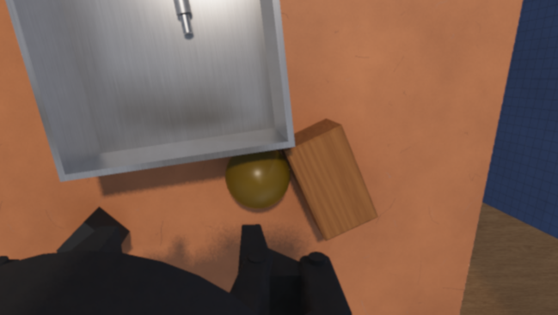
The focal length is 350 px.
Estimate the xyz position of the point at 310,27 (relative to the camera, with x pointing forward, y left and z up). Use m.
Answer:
(0.217, -0.019, 0.079)

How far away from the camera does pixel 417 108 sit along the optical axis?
239 millimetres

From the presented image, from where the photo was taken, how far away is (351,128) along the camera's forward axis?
9.26 inches

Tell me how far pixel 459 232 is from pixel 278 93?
7.05 inches

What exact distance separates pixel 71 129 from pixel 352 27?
17.4 cm

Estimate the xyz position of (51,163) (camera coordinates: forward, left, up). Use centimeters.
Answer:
(21.2, 14.5, -0.4)

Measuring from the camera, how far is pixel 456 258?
0.887 feet

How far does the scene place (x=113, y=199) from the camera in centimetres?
22.2

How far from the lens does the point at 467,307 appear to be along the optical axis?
139.4 centimetres

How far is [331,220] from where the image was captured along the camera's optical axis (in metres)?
0.21

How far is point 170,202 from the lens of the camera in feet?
0.75

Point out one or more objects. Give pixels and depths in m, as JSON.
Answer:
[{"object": "ball", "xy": [258, 178], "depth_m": 0.193}, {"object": "bin", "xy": [145, 66], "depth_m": 0.205}, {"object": "block", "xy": [329, 178], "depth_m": 0.203}]

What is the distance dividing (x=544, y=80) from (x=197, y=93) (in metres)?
0.64

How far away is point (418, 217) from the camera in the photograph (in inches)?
10.14

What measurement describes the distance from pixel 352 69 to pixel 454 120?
8.1 cm
